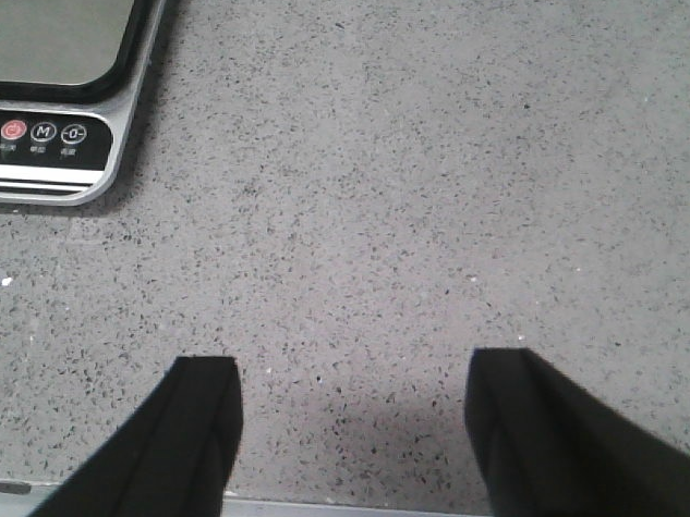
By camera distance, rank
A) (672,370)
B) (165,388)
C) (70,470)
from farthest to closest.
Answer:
(672,370), (70,470), (165,388)

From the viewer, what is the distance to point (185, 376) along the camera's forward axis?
98 mm

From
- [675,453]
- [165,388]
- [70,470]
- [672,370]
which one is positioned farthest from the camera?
[672,370]

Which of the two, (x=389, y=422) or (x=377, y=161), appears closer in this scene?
(x=389, y=422)

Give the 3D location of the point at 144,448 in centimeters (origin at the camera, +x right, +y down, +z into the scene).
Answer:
(-2.9, 2.7, 7.8)

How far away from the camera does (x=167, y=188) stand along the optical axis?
0.279 meters

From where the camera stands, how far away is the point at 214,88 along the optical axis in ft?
1.020

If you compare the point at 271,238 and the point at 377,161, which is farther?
the point at 377,161

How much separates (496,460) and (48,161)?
0.817 feet

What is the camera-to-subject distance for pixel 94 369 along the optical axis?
0.236 meters

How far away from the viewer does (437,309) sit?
10.17 inches

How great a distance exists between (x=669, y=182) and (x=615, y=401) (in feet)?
0.439

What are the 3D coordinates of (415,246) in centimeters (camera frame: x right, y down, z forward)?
(3.6, -0.6, 27.3)

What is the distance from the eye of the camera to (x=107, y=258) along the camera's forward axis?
0.852ft

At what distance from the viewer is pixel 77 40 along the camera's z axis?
27.3 centimetres

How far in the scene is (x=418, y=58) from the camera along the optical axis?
0.332 m

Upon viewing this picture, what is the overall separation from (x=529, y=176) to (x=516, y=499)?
0.797ft

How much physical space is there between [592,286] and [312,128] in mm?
169

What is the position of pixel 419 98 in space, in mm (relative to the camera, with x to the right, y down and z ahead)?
(44, -95, 317)

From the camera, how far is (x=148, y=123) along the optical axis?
0.296 meters

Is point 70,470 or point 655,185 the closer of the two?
point 70,470

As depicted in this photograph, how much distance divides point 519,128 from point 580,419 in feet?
0.854

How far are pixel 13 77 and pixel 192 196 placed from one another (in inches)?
3.99
